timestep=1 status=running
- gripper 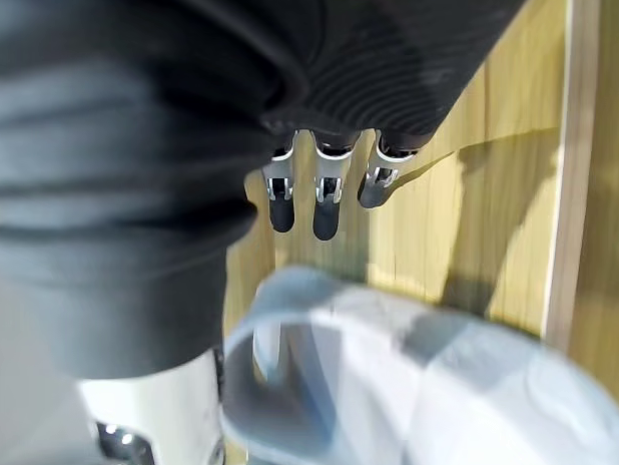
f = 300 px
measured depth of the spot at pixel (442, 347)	0.106 m
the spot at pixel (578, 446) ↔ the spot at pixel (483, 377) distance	0.026 m
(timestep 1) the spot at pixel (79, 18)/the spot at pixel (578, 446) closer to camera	The spot at pixel (79, 18)
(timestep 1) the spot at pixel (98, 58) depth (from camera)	0.032 m
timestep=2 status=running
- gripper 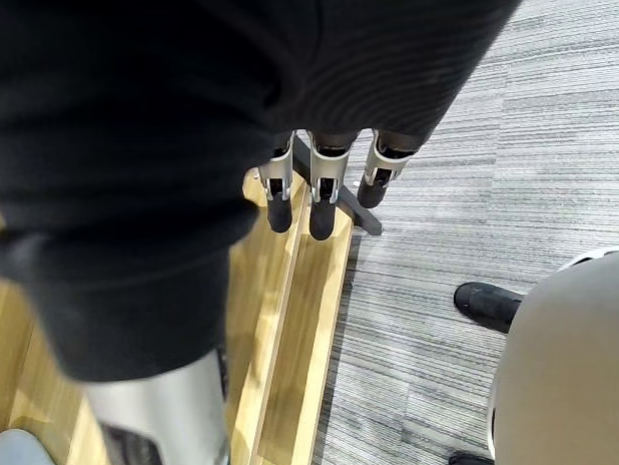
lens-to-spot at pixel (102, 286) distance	0.049 m
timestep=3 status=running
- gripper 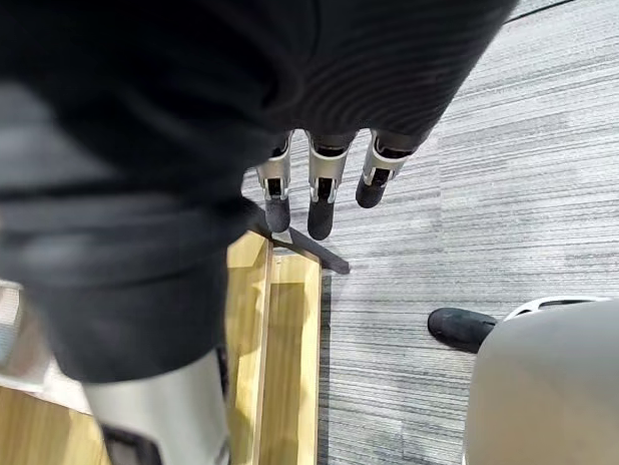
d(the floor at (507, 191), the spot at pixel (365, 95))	0.576 m
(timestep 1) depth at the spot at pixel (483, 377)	0.093 m
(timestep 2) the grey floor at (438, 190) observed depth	0.568 m
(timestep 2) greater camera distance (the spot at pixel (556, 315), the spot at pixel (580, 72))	The spot at pixel (580, 72)
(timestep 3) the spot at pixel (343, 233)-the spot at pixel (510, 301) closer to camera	The spot at pixel (510, 301)
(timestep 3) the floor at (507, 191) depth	0.534 m
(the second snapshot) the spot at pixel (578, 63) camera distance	0.518 m
